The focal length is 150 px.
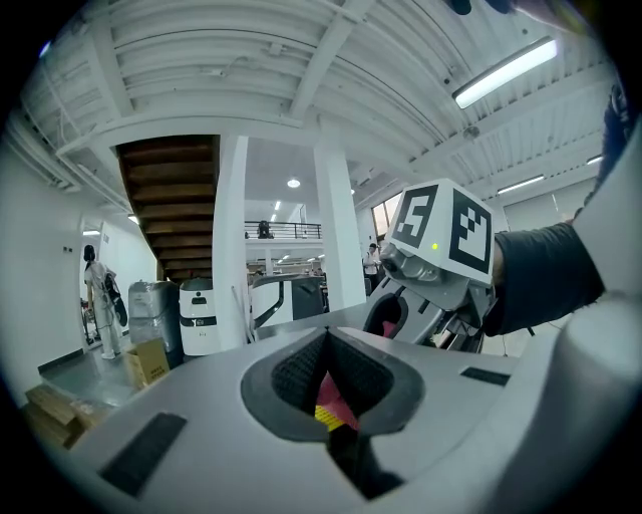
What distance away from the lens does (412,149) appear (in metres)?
1.777

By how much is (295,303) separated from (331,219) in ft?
2.766

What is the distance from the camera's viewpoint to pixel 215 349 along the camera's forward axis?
127.4 cm

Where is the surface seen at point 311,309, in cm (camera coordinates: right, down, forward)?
(-12.4, 56.2, 142.0)

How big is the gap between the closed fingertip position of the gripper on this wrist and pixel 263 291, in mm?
1371

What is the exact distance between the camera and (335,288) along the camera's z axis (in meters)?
1.184

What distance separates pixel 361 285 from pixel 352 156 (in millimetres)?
1532

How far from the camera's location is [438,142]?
61.06 inches

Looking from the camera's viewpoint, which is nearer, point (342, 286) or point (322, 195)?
point (342, 286)

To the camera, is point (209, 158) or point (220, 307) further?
point (209, 158)

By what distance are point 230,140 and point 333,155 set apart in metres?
0.999

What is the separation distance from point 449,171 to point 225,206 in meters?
3.605

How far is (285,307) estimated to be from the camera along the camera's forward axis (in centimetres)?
134.0

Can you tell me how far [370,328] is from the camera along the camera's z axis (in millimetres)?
160

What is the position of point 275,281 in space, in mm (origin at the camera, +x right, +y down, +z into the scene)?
(-454, 274, 1357)

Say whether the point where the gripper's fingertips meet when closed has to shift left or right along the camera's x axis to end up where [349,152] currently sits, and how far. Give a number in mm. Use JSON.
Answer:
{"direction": "right", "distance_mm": 293}

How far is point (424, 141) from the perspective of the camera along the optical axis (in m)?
1.586

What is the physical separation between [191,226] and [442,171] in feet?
14.281

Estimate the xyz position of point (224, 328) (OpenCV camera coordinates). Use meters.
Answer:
(-0.704, 0.540, 0.886)

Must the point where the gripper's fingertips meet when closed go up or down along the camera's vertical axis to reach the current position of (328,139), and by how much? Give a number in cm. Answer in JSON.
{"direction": "up", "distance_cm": 117.6}

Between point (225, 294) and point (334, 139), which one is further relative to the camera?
point (334, 139)

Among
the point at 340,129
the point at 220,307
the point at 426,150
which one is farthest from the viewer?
the point at 426,150

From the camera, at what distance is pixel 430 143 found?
5.254ft

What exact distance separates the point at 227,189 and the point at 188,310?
4.455 feet

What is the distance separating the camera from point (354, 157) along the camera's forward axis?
5.517 ft

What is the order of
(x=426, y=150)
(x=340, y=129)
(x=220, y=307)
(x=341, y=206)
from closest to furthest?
(x=220, y=307) → (x=341, y=206) → (x=340, y=129) → (x=426, y=150)

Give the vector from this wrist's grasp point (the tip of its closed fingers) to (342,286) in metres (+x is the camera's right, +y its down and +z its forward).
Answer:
(0.128, 0.200, 0.981)
